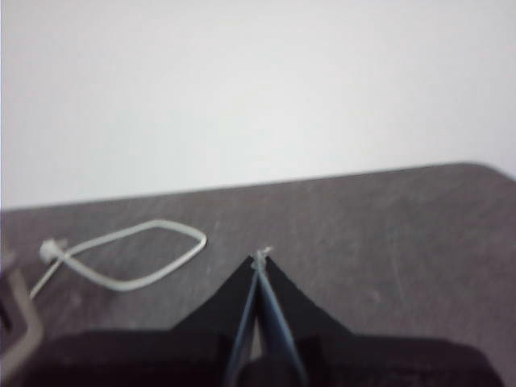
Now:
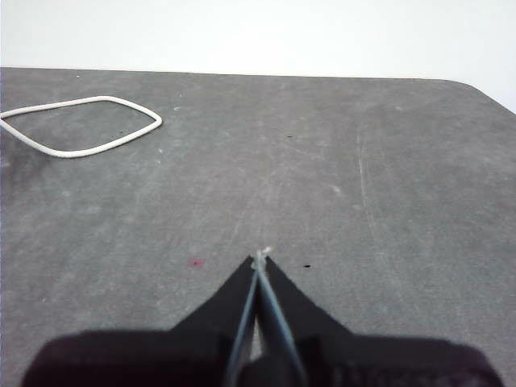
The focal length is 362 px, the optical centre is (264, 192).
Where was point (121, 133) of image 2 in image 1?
[172, 257]
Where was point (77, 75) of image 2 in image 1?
[129, 203]
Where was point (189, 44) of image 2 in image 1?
[223, 163]
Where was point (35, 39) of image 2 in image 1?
[92, 176]
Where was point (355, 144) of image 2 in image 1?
[386, 243]
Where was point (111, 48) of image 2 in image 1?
[157, 176]
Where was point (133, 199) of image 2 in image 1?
hidden
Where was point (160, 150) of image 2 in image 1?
[208, 271]
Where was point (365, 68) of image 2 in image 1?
[383, 162]
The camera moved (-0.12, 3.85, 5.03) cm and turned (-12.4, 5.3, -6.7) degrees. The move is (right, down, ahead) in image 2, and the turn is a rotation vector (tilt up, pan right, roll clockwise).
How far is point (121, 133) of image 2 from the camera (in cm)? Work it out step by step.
Same point in image 1: (172, 257)
Lens distortion: small
Without the rotation = (172, 257) rotated by (12.4, -5.3, 6.7) degrees = (134, 165)
Parallax in y = 165 - 133 = 32 px
Pixels from centre = 165 - 192 = -27 px
Depth = (focal length * move down - pixels from centre * move ahead) / parallax = (362 * 3.85 - (-27) * 5.03) / 32 = (1393.7 - (-135.81)) / 32 = 1529.51 / 32 = 47.8 cm
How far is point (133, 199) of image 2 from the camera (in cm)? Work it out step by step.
Same point in image 1: hidden, so can't triangulate
Depth ~ 35.4 cm
